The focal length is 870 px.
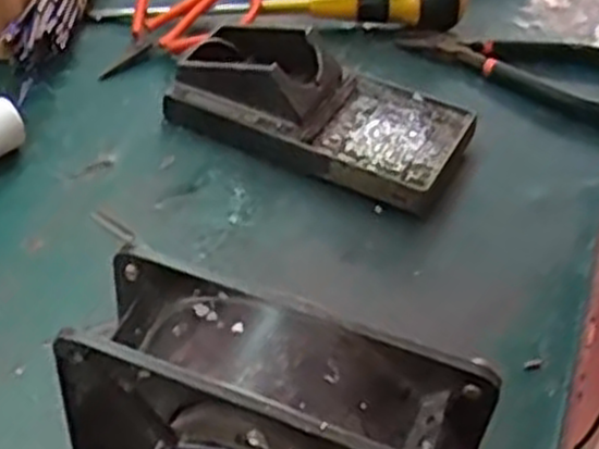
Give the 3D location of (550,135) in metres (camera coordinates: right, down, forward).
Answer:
(0.143, -0.051, 0.502)

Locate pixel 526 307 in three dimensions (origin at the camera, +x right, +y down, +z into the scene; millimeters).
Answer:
(107, 39, 419)

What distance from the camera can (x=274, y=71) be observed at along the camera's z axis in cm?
45.3

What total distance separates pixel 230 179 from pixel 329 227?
0.061 m

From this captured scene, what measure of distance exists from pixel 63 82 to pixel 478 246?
0.260 meters

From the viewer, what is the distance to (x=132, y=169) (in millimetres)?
459

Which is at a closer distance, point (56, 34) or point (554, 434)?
point (554, 434)

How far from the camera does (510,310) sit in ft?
1.367

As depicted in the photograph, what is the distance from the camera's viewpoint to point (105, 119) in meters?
0.487

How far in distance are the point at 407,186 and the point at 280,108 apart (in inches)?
3.19

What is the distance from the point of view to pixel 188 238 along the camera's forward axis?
428mm

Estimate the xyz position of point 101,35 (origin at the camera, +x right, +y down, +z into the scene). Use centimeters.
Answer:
(-12.8, -12.2, 54.9)

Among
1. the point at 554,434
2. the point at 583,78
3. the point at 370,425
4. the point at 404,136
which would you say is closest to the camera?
the point at 370,425

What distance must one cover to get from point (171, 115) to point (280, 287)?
131 millimetres

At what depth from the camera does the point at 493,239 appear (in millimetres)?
445

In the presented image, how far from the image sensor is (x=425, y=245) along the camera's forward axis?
1.428 ft

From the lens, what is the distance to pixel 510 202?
461 millimetres

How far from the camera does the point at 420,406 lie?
0.824 ft

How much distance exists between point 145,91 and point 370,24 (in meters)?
0.160

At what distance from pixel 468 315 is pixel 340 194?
0.095 m

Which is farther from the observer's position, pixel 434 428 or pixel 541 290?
pixel 541 290

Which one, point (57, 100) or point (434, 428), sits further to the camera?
point (57, 100)

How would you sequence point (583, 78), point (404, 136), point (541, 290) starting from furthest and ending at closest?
point (583, 78), point (404, 136), point (541, 290)
